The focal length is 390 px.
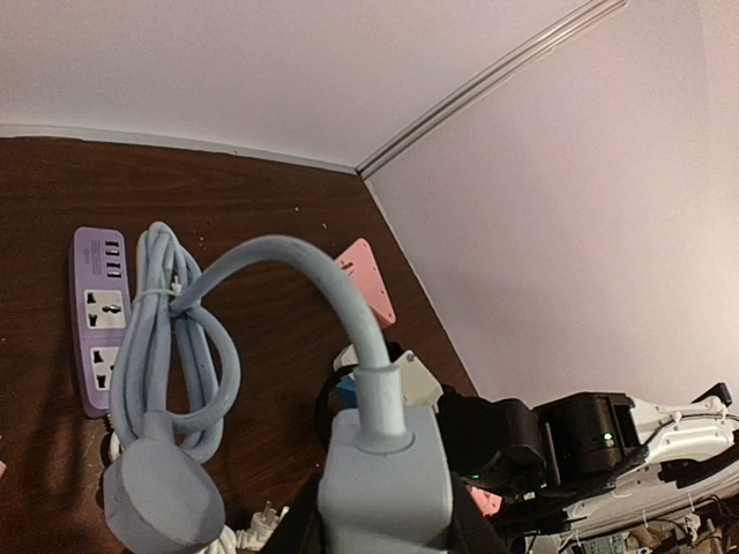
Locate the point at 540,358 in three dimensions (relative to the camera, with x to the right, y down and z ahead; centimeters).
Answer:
(32.9, 14.2, 74.2)

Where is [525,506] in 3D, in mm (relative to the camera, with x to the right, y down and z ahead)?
(246, 366, 555)

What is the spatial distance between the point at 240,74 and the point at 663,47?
30.95 inches

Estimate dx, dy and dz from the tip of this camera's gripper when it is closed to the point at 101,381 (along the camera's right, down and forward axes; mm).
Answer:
(-209, 16, 140)

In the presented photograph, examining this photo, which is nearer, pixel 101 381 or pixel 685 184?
pixel 101 381

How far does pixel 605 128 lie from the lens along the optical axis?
0.628m

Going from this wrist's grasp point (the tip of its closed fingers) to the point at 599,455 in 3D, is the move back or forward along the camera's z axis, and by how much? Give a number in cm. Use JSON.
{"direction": "forward", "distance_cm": 15.1}

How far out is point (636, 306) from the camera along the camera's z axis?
640 millimetres

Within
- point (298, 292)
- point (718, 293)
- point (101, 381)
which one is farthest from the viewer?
point (718, 293)

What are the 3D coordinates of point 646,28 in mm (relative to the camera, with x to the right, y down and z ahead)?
(544, -533, 543)

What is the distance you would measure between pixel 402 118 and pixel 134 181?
21.45 inches

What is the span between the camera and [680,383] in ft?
1.976

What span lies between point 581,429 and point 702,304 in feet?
1.838

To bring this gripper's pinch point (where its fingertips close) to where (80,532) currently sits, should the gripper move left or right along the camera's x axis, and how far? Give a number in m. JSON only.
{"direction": "left", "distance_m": 0.217}

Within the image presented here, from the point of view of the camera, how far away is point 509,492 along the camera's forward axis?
0.886 ft

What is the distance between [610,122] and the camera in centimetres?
62.2

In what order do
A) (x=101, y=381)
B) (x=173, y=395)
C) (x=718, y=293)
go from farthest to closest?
(x=718, y=293)
(x=173, y=395)
(x=101, y=381)

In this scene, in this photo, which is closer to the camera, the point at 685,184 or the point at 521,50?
the point at 685,184

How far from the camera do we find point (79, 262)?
0.834ft

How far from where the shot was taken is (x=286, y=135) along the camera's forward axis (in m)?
0.608

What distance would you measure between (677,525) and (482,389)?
0.589 meters

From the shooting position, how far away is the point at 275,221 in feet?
1.751

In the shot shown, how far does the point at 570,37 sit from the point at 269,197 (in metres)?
0.686

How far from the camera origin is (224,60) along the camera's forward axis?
1.273 feet

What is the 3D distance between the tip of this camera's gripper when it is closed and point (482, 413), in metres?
0.174

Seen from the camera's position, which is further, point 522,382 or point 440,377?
point 522,382

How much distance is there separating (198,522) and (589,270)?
0.756 metres
